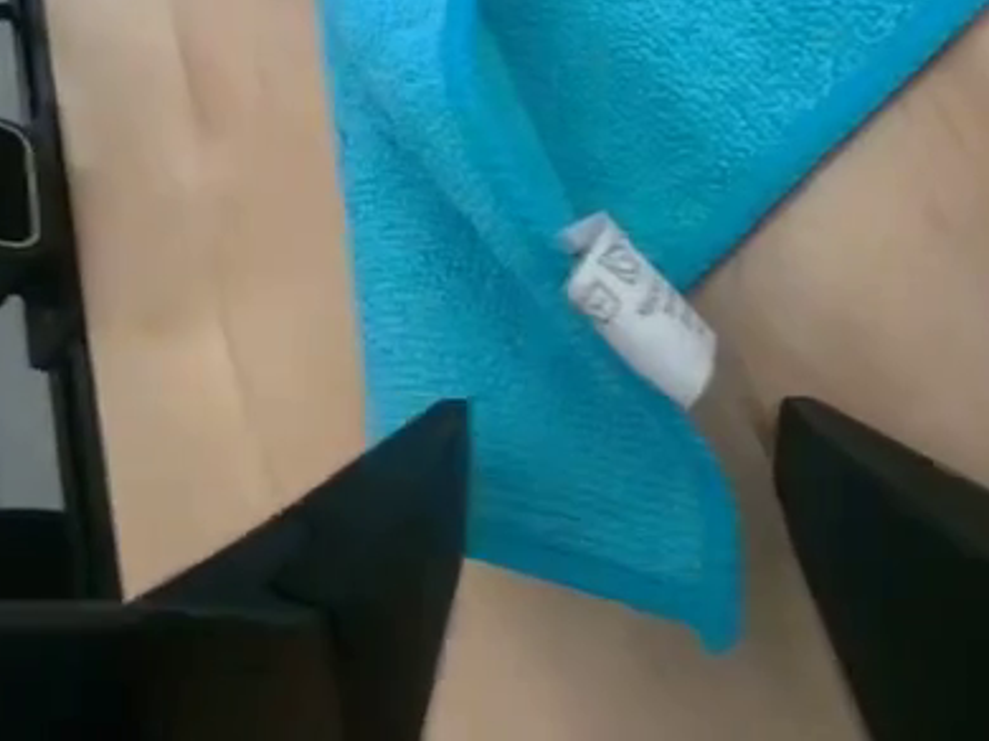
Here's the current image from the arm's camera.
What would it take, sideways and vertically, for the arm to point at the white label at (642, 310)? Answer: left: 0mm, up: 14mm
whats the distance to the black frame rail at (57, 214) from the gripper fingers Answer: 193mm
